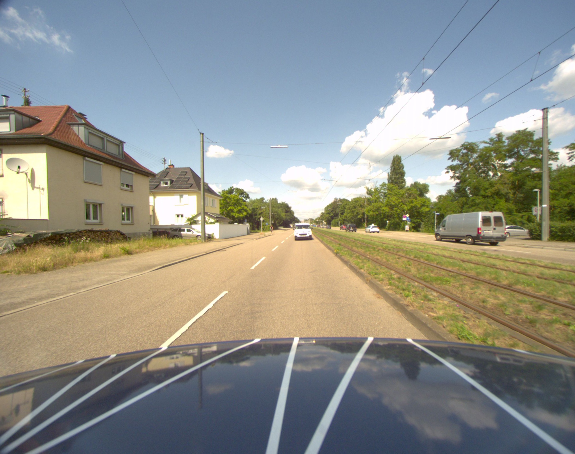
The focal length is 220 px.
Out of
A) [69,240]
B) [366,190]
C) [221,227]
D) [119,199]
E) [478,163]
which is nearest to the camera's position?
[69,240]

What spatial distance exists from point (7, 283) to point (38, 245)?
197 inches

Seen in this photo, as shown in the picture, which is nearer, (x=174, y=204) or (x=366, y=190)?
(x=174, y=204)

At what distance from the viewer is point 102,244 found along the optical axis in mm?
14393

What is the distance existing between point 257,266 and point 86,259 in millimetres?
7895

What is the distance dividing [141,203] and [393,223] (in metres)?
49.7

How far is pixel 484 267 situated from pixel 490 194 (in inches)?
1558

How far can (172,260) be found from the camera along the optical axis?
38.1 feet

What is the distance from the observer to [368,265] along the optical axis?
7.29 metres

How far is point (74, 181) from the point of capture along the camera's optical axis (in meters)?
15.7

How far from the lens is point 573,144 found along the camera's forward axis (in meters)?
33.9

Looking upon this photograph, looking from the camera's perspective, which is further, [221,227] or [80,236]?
[221,227]

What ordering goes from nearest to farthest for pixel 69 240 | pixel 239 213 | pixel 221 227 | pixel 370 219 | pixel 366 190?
pixel 69 240
pixel 221 227
pixel 239 213
pixel 366 190
pixel 370 219

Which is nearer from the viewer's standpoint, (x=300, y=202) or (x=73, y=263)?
(x=73, y=263)

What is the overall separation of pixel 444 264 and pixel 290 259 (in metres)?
6.38

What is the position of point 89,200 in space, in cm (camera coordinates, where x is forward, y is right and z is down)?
(1678, -1444, -195)

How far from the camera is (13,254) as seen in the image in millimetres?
10123

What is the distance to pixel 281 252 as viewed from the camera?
1400 cm

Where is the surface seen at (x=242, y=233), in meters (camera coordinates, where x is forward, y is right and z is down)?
(37.11, -7.34, 1.02)

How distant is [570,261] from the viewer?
858cm

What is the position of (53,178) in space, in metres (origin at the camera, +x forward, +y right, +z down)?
(14.48, -14.59, -3.02)

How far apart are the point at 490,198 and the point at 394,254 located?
3692cm

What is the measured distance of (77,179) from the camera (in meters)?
15.9
